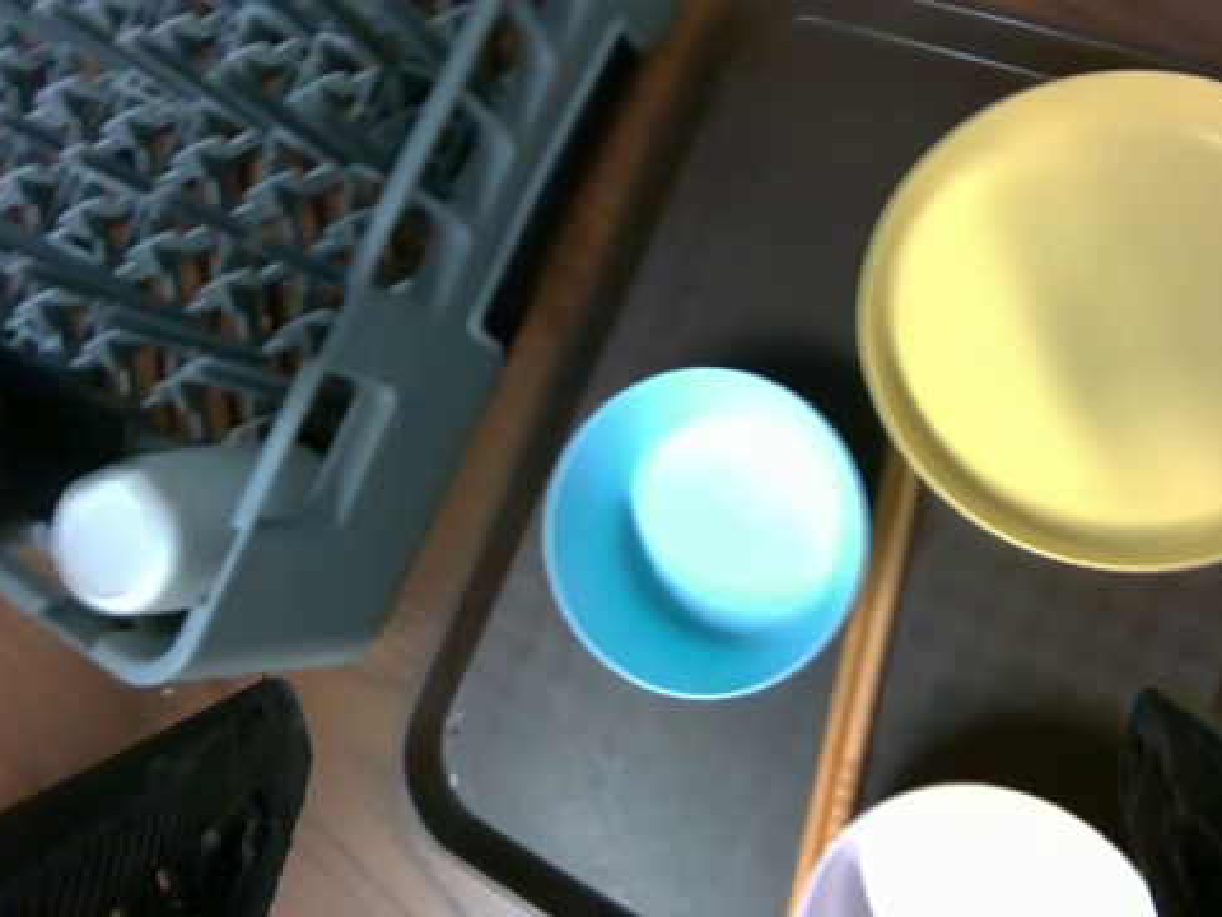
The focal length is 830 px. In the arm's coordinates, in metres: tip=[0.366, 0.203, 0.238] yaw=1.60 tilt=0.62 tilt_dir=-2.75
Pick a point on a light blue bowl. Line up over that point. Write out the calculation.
Light blue bowl: pixel (706, 505)
Going straight down, the gripper lands at: (854, 633)
Gap right in the image ~ -0.059 m
Gap up in the image ~ 0.051 m
Image right, in the arm's axes = (cos(yaw), sin(yaw)) = (cos(1.60), sin(1.60)) = (-0.029, 1.000)
Image up, in the arm's axes = (-sin(yaw), cos(yaw)) = (-1.000, -0.029)
Move = gap right * image right + gap up * image up = -0.059 * (-0.029, 1.000) + 0.051 * (-1.000, -0.029) = (-0.049, -0.060) m
Target = tip + move = (0.366, 0.203) + (-0.049, -0.060) = (0.317, 0.143) m
Distance to move = sqrt((-0.049)**2 + (-0.060)**2) = 0.077 m
Already lined up (within 0.02 m)? 0.077 >= 0.02, so no
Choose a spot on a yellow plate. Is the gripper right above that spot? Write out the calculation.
Yellow plate: pixel (1144, 301)
Going straight down, the gripper lands at: (854, 633)
Gap right in the image ~ 0.112 m
Gap up in the image ~ 0.127 m
Image right, in the arm's axes = (cos(yaw), sin(yaw)) = (cos(1.60), sin(1.60)) = (-0.029, 1.000)
Image up, in the arm's axes = (-sin(yaw), cos(yaw)) = (-1.000, -0.029)
Move = gap right * image right + gap up * image up = 0.112 * (-0.029, 1.000) + 0.127 * (-1.000, -0.029) = (-0.130, 0.108) m
Target = tip + move = (0.366, 0.203) + (-0.130, 0.108) = (0.236, 0.311) m
Distance to move = sqrt((-0.130)**2 + 0.108**2) = 0.169 m
Lined up (within 0.02 m)? 0.169 >= 0.02, so no
